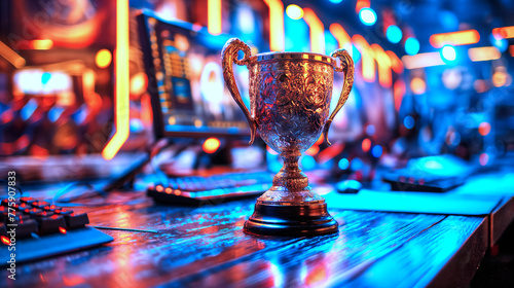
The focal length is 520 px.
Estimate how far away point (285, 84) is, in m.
0.78
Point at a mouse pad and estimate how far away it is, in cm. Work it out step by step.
Position in the image: (414, 202)
Opposite edges: (324, 195), (497, 204)
Size in the image = √((497 - 324)² + (204 - 195)²) = 173 px
Real size ≈ 33.6 cm
Depth = focal length × real size / size in the image = 520 × 33.6 / 173 = 101.0 cm
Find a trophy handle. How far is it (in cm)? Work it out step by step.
Position in the image: (230, 78)
Opposite edges: (229, 39), (250, 143)
Size in the image = √((250 - 229)² + (143 - 39)²) = 106 px
Real size ≈ 16.0 cm
Depth = focal length × real size / size in the image = 520 × 16.0 / 106 = 78.5 cm
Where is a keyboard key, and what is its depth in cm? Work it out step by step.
Position in the image: (50, 224)
Opposite edges: (38, 225), (65, 221)
Size in the image = √((65 - 38)² + (225 - 221)²) = 27 px
Real size ≈ 3.5 cm
Depth = focal length × real size / size in the image = 520 × 3.5 / 27 = 67.4 cm
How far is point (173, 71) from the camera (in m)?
1.31
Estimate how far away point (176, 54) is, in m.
1.34
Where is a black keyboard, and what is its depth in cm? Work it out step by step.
Position in the image: (211, 188)
Opposite edges: (147, 194), (271, 183)
Size in the image = √((271 - 147)² + (194 - 183)²) = 124 px
Real size ≈ 25.8 cm
Depth = focal length × real size / size in the image = 520 × 25.8 / 124 = 108.2 cm
